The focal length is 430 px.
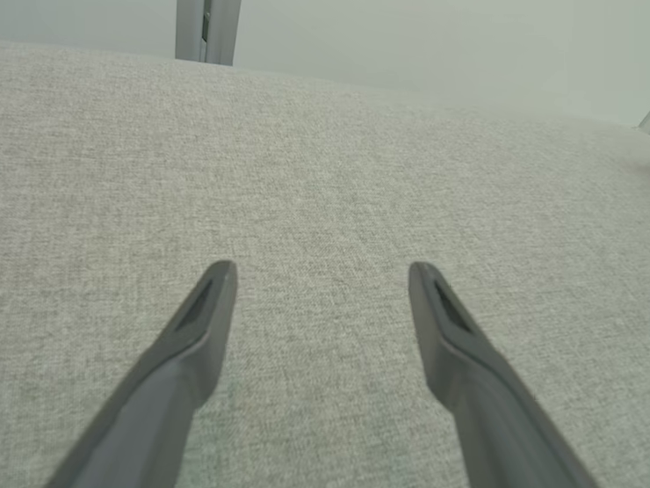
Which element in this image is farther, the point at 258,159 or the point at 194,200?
the point at 258,159

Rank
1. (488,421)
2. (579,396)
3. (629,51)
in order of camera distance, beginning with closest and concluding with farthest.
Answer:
(488,421), (579,396), (629,51)

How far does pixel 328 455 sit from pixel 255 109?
0.195 m

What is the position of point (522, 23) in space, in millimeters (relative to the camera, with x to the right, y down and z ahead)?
(327, -365, 711)

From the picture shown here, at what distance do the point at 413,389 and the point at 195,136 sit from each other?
0.505ft

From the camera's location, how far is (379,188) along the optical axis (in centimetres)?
21.7

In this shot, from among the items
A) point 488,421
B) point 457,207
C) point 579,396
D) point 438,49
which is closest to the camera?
point 488,421

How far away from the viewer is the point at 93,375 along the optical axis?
0.370 feet

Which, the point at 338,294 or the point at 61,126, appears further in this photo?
the point at 61,126

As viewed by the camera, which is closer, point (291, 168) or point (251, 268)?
point (251, 268)

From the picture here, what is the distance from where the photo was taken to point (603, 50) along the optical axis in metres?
0.807

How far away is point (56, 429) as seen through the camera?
10.1cm

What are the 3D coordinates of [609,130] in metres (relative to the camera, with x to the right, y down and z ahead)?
(0.300, -0.120, 0.453)

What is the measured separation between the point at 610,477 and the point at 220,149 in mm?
199

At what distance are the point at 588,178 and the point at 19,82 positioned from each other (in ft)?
1.169

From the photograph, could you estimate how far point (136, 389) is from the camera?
69 millimetres

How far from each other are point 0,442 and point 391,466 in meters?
0.100

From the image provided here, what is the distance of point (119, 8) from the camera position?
1.636 ft

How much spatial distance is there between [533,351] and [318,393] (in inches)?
3.51

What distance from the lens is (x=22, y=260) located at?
5.18 inches

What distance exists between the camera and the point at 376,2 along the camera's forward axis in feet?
1.990

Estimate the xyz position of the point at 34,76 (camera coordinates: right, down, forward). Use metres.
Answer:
(-0.153, -0.089, 0.217)

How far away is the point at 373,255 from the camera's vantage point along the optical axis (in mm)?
178
